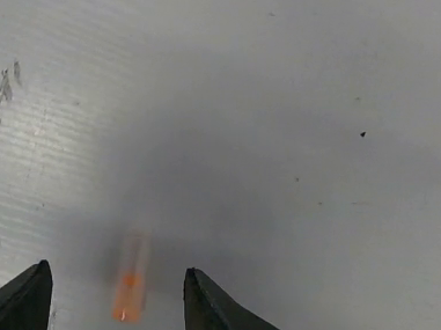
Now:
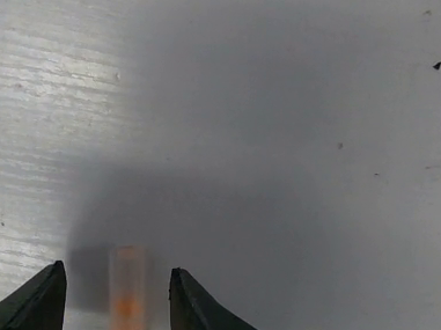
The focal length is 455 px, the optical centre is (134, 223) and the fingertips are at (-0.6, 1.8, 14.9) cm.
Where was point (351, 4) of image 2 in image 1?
[309, 86]
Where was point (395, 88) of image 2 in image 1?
[335, 145]
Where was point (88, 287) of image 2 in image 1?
[100, 263]
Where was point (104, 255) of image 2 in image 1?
[117, 238]
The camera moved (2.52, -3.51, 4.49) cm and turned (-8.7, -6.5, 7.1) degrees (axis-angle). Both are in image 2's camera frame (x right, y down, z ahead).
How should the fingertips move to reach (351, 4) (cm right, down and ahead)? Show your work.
In image 1: (309, 86)
Lens distortion: small
Corrected for the turn = (309, 86) rotated by (8.7, 6.5, -7.1) degrees = (360, -30)
Parallax in y = -30 - 4 = -34 px
Pixels from centre = -30 - 223 = -253 px
Depth = (focal length · move down - pixels from centre · move ahead) / parallax = (455 · (-3.51) - (-253) · 4.49) / (-34) = (-1597.05 - (-1135.97)) / (-34) = -461.08 / (-34) = 13.6 cm
Right of the camera = (x - centre x) · depth / focal length = (351 - 134) · 13.6 / 455 = 6.5 cm
Down from the camera = (y - centre y) · depth / focal length = (4 - 223) · 13.6 / 455 = -6.5 cm
Offset = (right, down, depth) - fingertips = (6.5, -6.5, 13.6) - (-0.6, 1.8, 14.9) = (7.1, -8.3, -1.3) cm
Between the fingers? no
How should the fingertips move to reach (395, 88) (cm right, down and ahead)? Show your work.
In image 1: (335, 145)
Lens distortion: small
Corrected for the turn = (335, 145) rotated by (8.7, 6.5, -7.1) degrees = (394, 34)
Parallax in y = 34 - 88 = -54 px
Pixels from centre = 34 - 223 = -189 px
Depth = (focal length · move down - pixels from centre · move ahead) / parallax = (455 · (-3.51) - (-189) · 4.49) / (-54) = (-1597.05 - (-848.61)) / (-54) = -748.44 / (-54) = 13.9 cm
Right of the camera = (x - centre x) · depth / focal length = (395 - 134) · 13.9 / 455 = 8.0 cm
Down from the camera = (y - centre y) · depth / focal length = (88 - 223) · 13.9 / 455 = -4.1 cm
Offset = (right, down, depth) - fingertips = (8.0, -4.1, 13.9) - (-0.6, 1.8, 14.9) = (8.6, -5.9, -1.0) cm
Between the fingers? no
